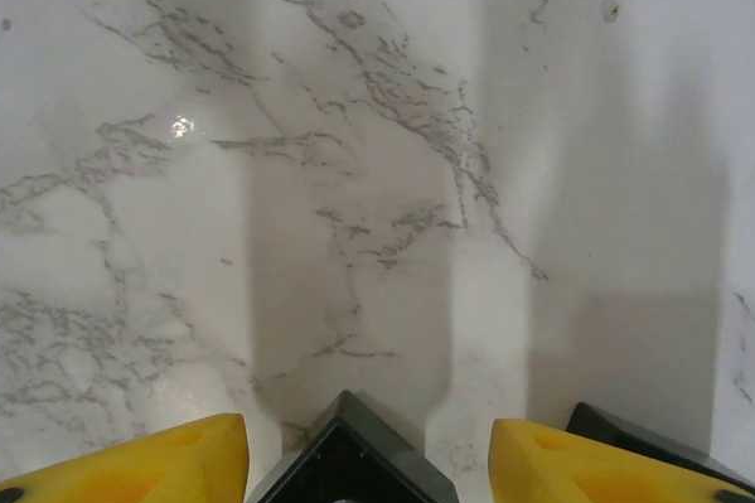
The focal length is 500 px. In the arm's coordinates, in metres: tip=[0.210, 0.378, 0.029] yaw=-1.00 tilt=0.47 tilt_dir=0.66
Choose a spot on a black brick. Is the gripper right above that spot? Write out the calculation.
Black brick: at (348, 480)
Spot straight below the gripper: (369, 442)
Offset right in the image ≈ -0.004 m
Offset up in the image ≈ -0.005 m
Image right, in the arm's axes = (cos(yaw), sin(yaw)) = (cos(-1.00), sin(-1.00)) = (0.540, -0.841)
Image up, in the arm's axes = (-sin(yaw), cos(yaw)) = (0.841, 0.540)
Move = offset right × image right + offset up × image up = -0.004 × (0.540, -0.841) + (-0.005) × (0.841, 0.540) = (-0.006, 0.001) m
Goal = tip + move = (0.210, 0.378) + (-0.006, 0.001) = (0.204, 0.379) m
Distance to move = √((-0.006)² + 0.001²) = 0.006 m
Lined up (within 0.02 m)? 0.006 < 0.02, so yes
